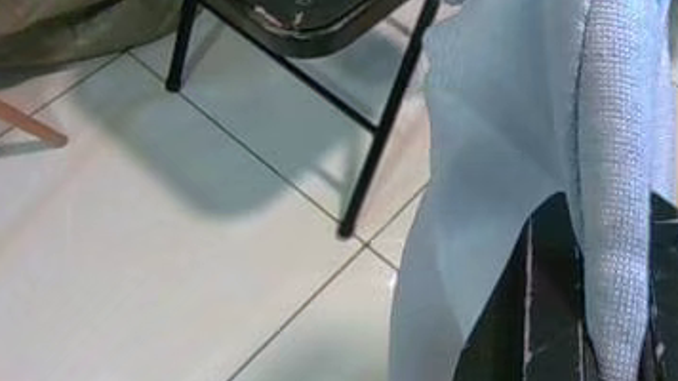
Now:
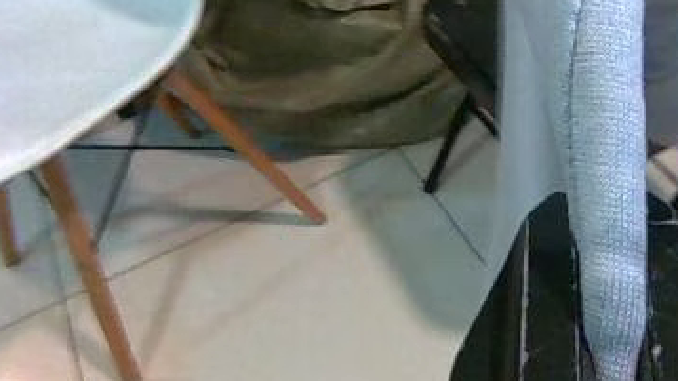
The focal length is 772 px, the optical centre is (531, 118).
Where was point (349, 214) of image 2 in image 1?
[92, 128]
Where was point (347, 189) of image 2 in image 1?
[83, 104]
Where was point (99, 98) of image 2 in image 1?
out of view
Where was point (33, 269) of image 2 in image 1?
out of view
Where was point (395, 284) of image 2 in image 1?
[160, 187]
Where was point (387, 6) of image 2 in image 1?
out of view
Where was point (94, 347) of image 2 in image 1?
out of view
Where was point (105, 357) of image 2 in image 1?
out of view
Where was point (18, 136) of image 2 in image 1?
out of view
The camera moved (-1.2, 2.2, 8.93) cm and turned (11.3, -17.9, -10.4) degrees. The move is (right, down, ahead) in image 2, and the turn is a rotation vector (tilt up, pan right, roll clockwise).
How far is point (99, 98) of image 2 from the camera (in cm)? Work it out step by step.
Same point in image 1: out of view, so can't triangulate
Estimated depth ~ 82.3 cm
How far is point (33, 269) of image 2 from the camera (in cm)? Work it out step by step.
Same point in image 1: out of view, so can't triangulate
Estimated depth ~ 109.8 cm
